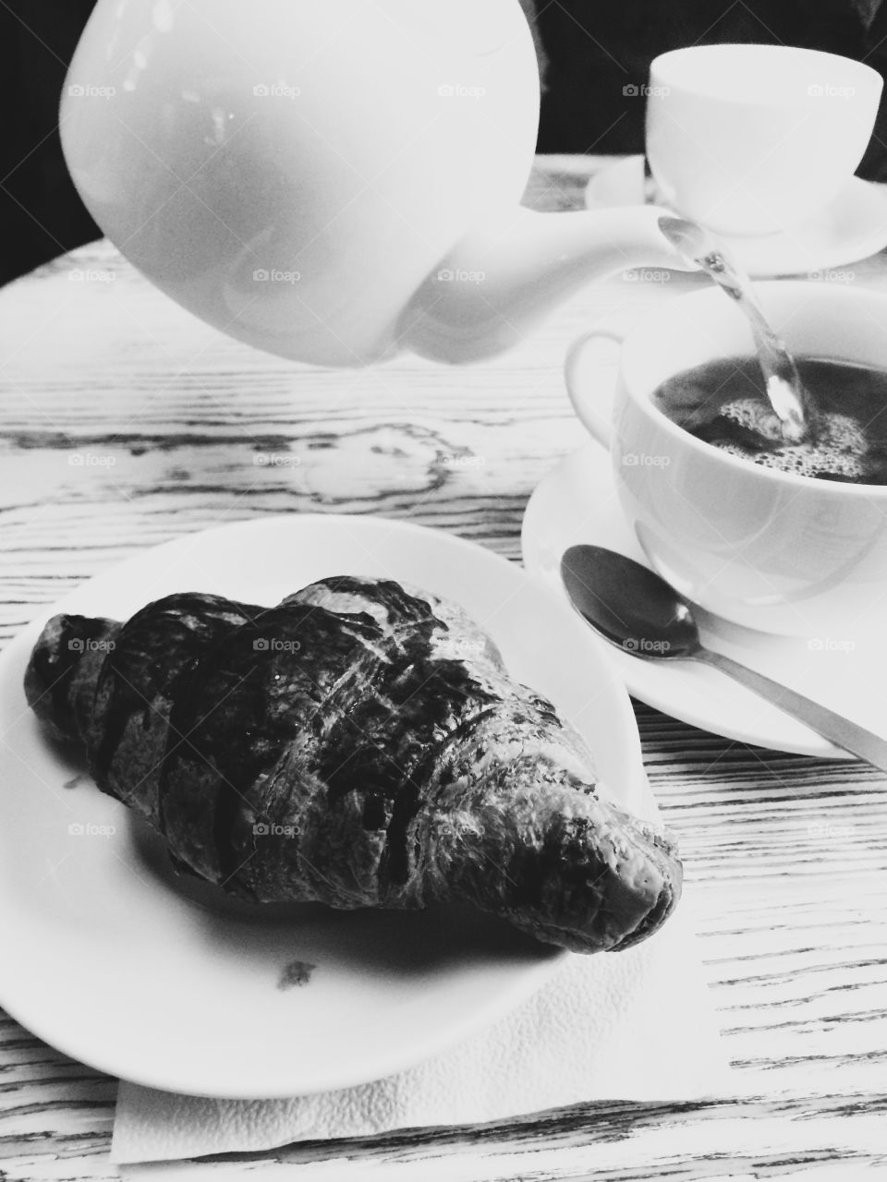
| point <154, 676> camera depth (centimetres) | 35 |
| depth order the teapot spout vs the croissant - farther | teapot spout |
| depth at the paper napkin (centimetres) | 32 |
| Distance (the paper napkin at <485, 1070>, the teapot spout at <525, 277>) (centimetres) | 24 |
| farther from viewpoint point <256, 966> vs point <93, 111> | point <93, 111> |
| point <260, 684> depth value (centimetres) | 33 |
| Distance (point <260, 684>, the croissant at <351, 761>) (centimetres) | 3 |
